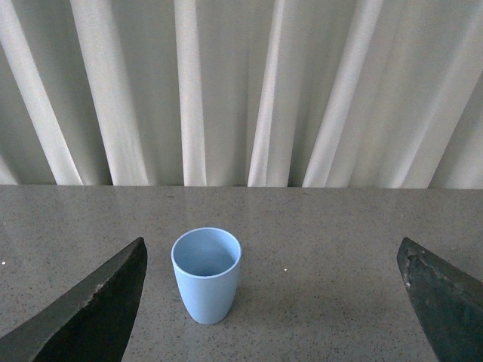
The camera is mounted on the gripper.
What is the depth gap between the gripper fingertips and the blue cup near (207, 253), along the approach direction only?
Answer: approximately 212 millimetres
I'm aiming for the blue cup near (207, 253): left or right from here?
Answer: left
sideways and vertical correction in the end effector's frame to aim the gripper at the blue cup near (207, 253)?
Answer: left by 51 millimetres, down by 197 millimetres
